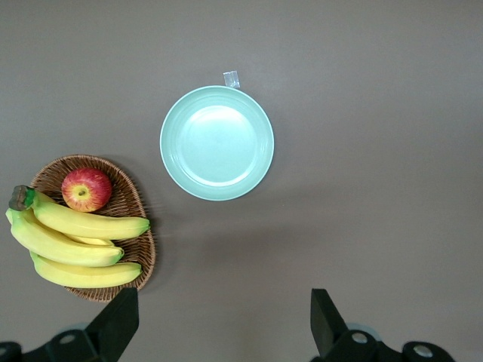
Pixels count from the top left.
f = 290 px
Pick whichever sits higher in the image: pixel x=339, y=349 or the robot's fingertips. In the image, the robot's fingertips appear higher than pixel x=339, y=349.
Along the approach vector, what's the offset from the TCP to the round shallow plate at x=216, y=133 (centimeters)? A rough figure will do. 37 cm forward.
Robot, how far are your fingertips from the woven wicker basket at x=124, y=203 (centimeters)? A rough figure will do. 43 cm, roughly.
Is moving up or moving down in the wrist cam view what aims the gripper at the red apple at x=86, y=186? Head up to aim at the red apple at x=86, y=186.
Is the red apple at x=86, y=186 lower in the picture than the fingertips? No.
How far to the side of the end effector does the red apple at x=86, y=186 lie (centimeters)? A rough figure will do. 25 cm to the left, more or less.
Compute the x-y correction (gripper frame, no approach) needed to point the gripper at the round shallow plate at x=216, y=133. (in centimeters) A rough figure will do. Shift it 4 cm to the left and 12 cm up.
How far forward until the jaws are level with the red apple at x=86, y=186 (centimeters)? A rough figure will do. 31 cm ahead.
